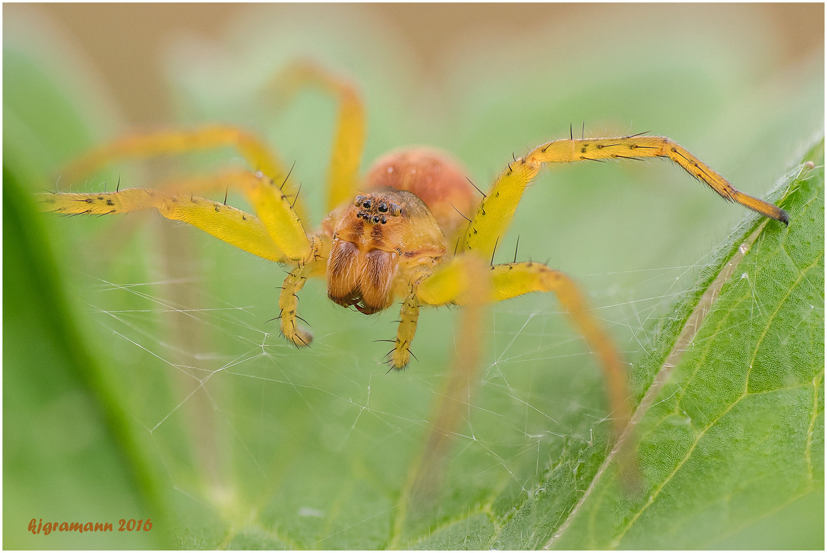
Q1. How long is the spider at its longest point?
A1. Around 2.1cm

